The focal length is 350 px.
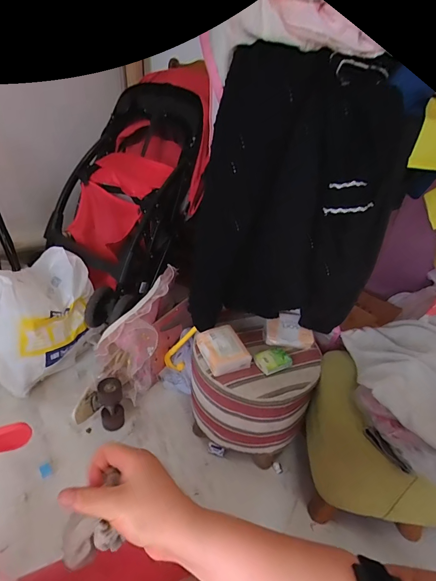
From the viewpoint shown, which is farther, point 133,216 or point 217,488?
point 133,216

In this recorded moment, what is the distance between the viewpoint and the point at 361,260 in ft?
2.272

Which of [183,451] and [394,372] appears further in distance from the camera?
[183,451]

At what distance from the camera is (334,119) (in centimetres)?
58.2

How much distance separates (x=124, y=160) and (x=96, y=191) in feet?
0.436

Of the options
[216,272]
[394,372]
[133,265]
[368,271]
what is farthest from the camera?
[133,265]

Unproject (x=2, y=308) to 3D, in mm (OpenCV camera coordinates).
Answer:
(-522, 43, 850)

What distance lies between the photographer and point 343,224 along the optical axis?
25.73 inches

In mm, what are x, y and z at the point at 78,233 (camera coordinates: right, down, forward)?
(-455, -187, 1144)

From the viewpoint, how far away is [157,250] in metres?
1.097

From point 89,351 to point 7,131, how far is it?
69.3cm

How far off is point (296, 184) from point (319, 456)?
52.5 centimetres

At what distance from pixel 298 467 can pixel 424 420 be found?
404 mm

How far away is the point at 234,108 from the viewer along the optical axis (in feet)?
2.099

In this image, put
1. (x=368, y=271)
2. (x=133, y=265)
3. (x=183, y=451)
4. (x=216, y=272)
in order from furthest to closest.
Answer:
1. (x=133, y=265)
2. (x=183, y=451)
3. (x=216, y=272)
4. (x=368, y=271)

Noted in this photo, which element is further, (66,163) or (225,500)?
(66,163)

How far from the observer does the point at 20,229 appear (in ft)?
3.663

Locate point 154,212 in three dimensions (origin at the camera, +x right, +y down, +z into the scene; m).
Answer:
(-0.184, -0.226, 1.024)

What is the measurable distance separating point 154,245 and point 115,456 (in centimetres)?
81.5

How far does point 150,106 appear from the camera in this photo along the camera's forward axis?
1145mm

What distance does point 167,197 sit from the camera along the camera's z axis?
1.037 metres

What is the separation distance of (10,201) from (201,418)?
86.1cm

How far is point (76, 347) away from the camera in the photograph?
3.633 ft
